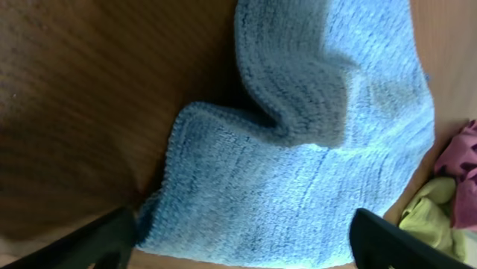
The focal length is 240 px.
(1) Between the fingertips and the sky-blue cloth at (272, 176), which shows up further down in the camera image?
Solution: The fingertips are further down in the camera image.
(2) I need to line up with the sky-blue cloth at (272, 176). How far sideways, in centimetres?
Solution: Looks like 2.0 cm to the right.
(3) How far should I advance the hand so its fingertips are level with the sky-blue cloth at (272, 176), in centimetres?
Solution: Close to 5.1 cm.
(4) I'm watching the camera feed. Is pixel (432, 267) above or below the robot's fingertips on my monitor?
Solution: In the frame, pixel (432, 267) is below the robot's fingertips.
